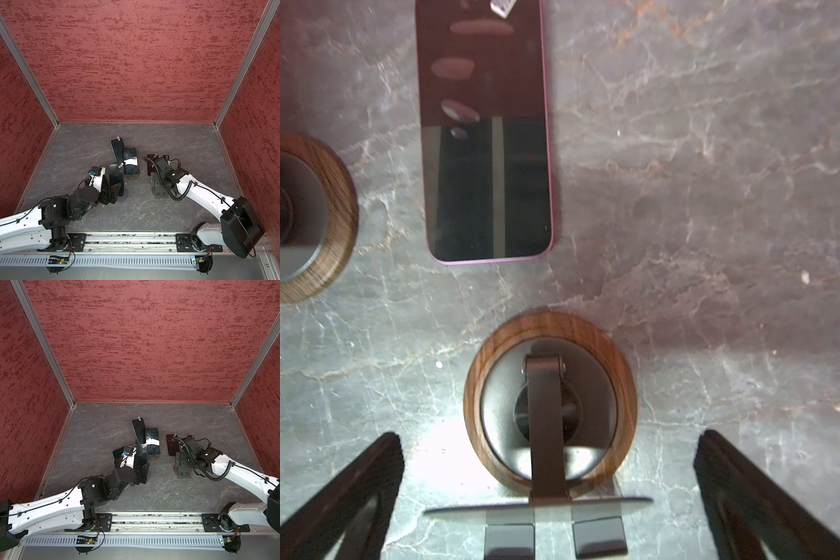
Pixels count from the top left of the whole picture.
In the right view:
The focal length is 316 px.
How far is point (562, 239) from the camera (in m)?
0.176
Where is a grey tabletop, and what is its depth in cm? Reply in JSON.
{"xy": [781, 194], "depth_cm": 16.6}
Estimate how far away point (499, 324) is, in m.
0.178
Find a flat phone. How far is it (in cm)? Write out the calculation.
Location: (487, 145)
Edges: (421, 133), (549, 126)
Apparent size = √((549 - 421)² + (133 - 126)²) = 128 px
Real size ≈ 7.1 cm
Depth = focal length × real size / apparent size = 316 × 7.1 / 128 = 17.5 cm
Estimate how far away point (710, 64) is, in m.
0.170
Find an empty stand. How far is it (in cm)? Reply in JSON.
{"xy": [550, 403], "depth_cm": 15.6}
